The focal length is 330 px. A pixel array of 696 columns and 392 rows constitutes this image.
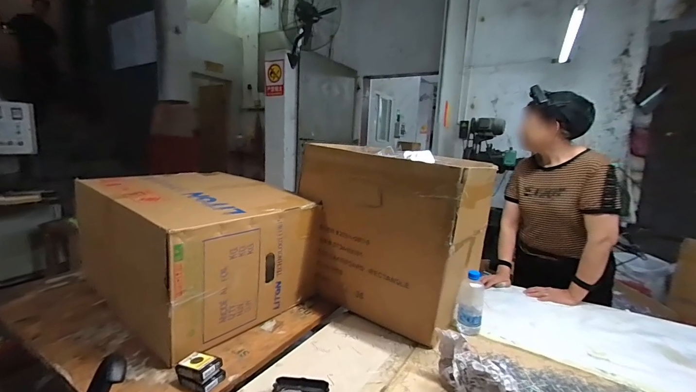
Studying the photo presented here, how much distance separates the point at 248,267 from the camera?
0.809 metres

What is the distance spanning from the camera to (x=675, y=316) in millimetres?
1531

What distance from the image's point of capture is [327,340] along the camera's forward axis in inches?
32.94

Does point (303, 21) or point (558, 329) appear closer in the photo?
point (558, 329)

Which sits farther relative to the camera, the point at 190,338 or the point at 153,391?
the point at 190,338

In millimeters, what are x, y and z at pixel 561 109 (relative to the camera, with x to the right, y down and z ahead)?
(700, -285, 1074)

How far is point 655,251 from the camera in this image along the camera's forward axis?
201.0cm

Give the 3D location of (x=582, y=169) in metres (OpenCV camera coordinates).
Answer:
(0.799, -0.090, 1.115)

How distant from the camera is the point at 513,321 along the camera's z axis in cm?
102.9

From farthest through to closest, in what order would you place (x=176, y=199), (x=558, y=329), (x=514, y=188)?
(x=514, y=188), (x=558, y=329), (x=176, y=199)

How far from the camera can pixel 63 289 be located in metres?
0.949

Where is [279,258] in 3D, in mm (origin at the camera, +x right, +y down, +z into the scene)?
(-184, 167, 876)

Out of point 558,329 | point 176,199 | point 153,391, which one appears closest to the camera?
point 153,391

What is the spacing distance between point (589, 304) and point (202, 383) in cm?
118.9

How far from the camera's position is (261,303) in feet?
2.834

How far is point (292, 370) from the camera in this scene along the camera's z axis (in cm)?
73.2

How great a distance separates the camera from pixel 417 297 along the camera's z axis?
85.0 cm

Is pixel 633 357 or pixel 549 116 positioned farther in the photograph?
pixel 549 116

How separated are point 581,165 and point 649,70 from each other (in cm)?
160.2

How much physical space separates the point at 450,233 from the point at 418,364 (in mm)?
322

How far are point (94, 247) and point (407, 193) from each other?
2.880ft

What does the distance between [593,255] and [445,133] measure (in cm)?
184.9

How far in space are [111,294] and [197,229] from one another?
0.433 metres
